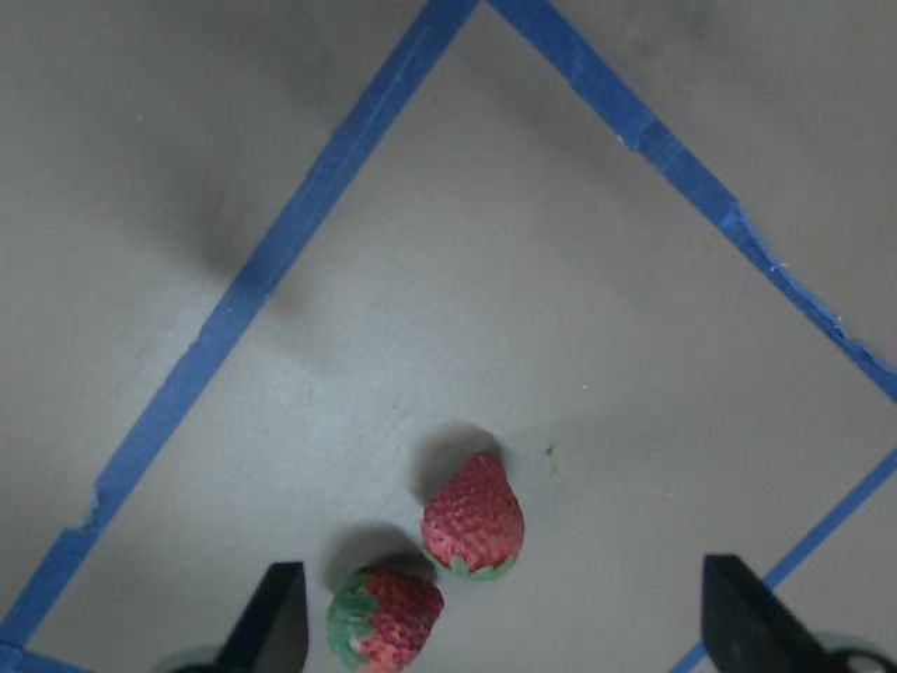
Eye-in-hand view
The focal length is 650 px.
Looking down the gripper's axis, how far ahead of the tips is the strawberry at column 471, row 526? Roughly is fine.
3 cm
